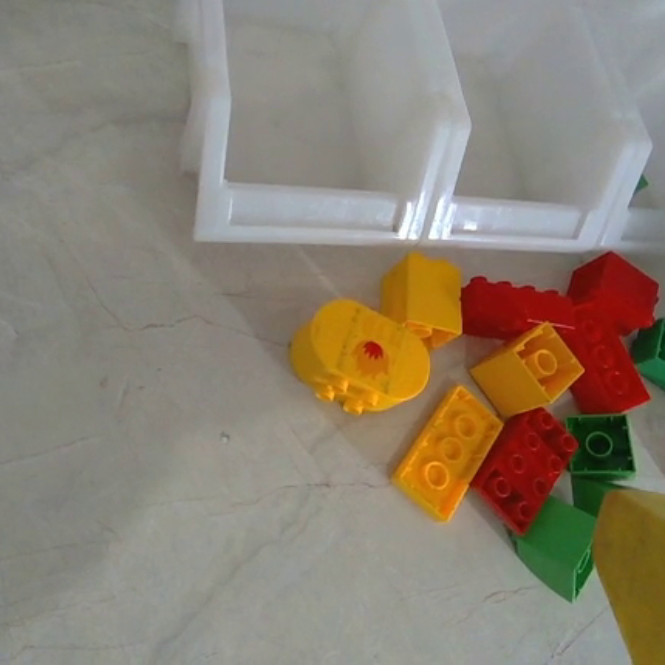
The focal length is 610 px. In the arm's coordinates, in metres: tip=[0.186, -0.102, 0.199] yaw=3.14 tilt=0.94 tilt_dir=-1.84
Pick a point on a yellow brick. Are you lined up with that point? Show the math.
Yellow brick: at (436, 472)
Where the gripper would land if it went straight down: (138, 559)
Error right in the image ≈ 0.140 m
Error up in the image ≈ 0.040 m
Image right, in the arm's axes = (cos(yaw), sin(yaw)) = (cos(3.14), sin(3.14)) = (-1.000, 0.002)
Image up, in the arm's axes = (-sin(yaw), cos(yaw)) = (-0.002, -1.000)
Move = error right * image right + error up * image up = 0.140 * (-1.000, 0.002) + 0.040 * (-0.002, -1.000) = (-0.140, -0.040) m
Goal = tip + move = (0.186, -0.102) + (-0.140, -0.040) = (0.046, -0.142) m
Distance to move = sqrt((-0.140)^2 + (-0.040)^2) = 0.146 m
Lined up (within 0.02 m)? 0.146 >= 0.02, so no
